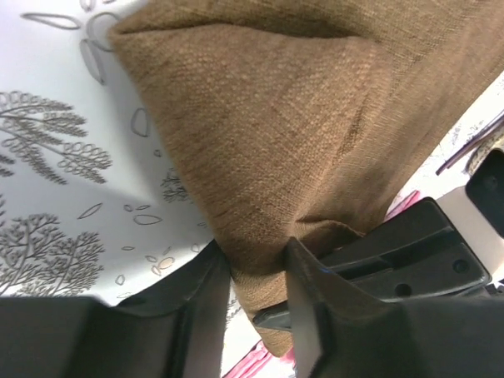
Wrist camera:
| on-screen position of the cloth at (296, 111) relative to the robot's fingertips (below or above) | Above |
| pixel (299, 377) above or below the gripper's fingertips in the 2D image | Below |
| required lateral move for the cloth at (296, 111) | Right |
